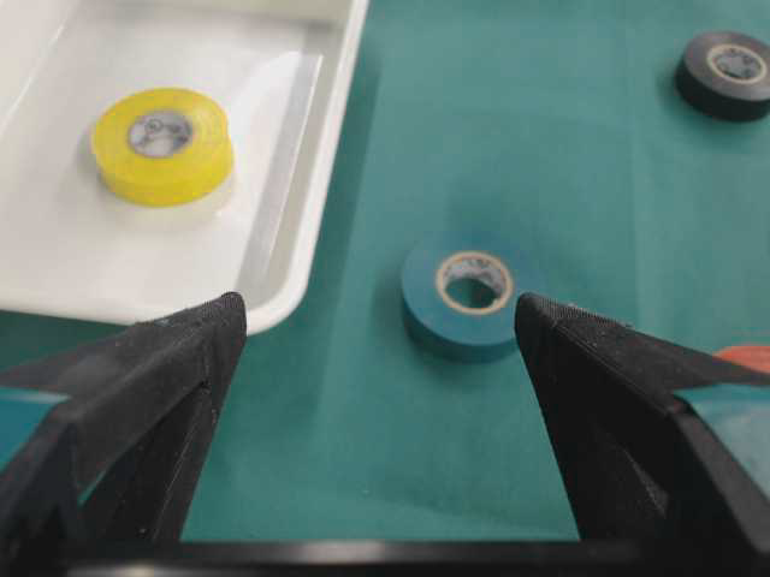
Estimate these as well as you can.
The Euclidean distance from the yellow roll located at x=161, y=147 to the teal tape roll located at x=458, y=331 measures 19.7 centimetres.
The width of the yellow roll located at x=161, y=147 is 7.1 centimetres.
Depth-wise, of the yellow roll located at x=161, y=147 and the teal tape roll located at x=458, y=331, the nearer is the teal tape roll.
